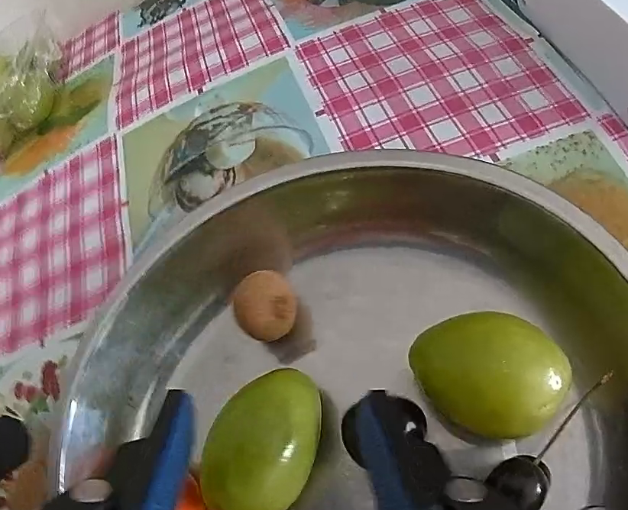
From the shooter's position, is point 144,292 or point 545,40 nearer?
point 144,292

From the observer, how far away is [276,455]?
0.132 meters

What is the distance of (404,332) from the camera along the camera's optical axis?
17.5cm

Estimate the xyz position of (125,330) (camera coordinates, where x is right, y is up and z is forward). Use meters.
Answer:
(-0.077, -0.031, 0.179)

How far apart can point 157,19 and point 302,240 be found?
277 mm

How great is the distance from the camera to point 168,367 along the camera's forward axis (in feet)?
0.617

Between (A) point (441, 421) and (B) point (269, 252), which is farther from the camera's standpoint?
(B) point (269, 252)

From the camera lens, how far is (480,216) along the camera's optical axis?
0.547 feet

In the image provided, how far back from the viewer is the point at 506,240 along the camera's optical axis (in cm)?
16.5

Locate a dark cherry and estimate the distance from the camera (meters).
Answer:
[522,480], 0.119 meters

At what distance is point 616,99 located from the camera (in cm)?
18.9

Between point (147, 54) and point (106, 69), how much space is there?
0.041 meters

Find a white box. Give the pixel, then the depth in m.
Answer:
[603, 33], 0.177 m

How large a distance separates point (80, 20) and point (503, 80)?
0.387m

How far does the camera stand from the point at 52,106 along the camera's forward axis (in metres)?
0.324

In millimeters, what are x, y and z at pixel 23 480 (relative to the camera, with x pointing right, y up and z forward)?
(-149, -116, 187)

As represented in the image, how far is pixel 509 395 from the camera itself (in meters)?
0.125

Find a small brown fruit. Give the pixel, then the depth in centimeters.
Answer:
[267, 305], 16.6 centimeters

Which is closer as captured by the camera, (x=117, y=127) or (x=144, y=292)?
(x=144, y=292)

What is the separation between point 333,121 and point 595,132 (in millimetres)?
133
